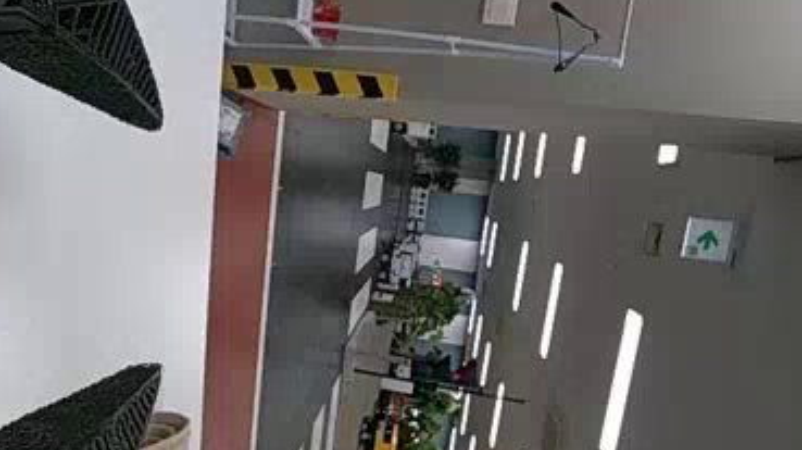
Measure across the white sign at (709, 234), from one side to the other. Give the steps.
True size ≈ 21.5 cm
Opposite edges: (705, 259), (712, 221)
Size in pixels = √((712 - 705)² + (259 - 221)²) = 39 px
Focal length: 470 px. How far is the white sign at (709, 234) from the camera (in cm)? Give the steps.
Distance = focal length × true size / size in pixels = 470 × 21.5 / 39 = 259.1 cm
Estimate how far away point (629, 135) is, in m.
2.296
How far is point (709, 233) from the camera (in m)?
2.570
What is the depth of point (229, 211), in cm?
251.2
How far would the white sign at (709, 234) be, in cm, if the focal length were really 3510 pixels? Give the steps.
Distance = focal length × true size / size in pixels = 3510 × 21.5 / 39 = 1935.0 cm
